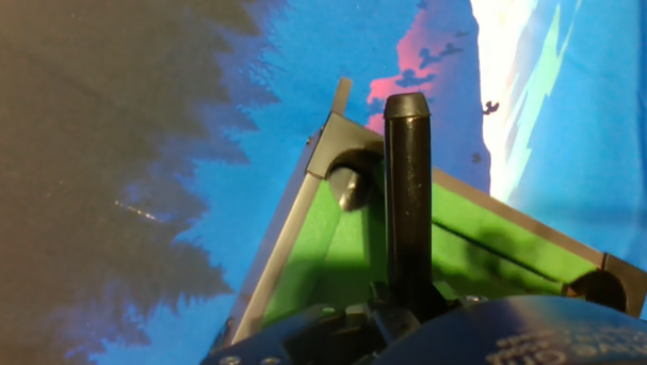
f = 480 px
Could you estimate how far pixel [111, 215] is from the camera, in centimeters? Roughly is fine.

31 cm

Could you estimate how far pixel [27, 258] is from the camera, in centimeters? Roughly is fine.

29 cm

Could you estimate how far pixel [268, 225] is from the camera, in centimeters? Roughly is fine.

33 cm

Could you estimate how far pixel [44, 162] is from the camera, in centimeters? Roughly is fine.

30 cm

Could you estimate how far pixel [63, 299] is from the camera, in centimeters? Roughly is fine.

30 cm

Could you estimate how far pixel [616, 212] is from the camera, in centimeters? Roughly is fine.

40 cm

